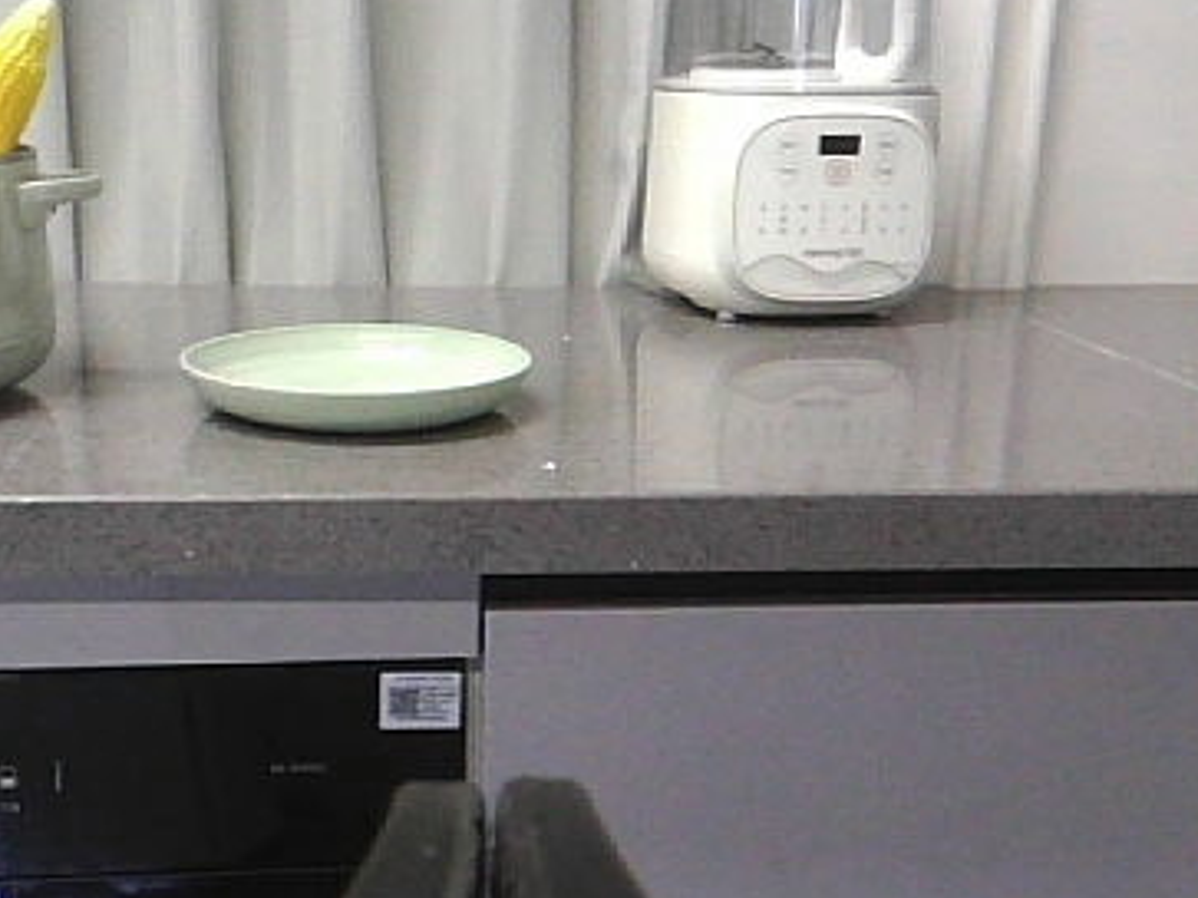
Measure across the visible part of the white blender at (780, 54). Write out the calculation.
Physical span ≈ 21.0 cm
Endpoints: (664, 49), (928, 62)
Apparent span = √((928 − 664)² + (62 − 49)²) = 264 px
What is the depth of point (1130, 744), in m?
0.84
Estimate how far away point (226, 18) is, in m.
1.29
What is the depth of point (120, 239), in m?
1.34
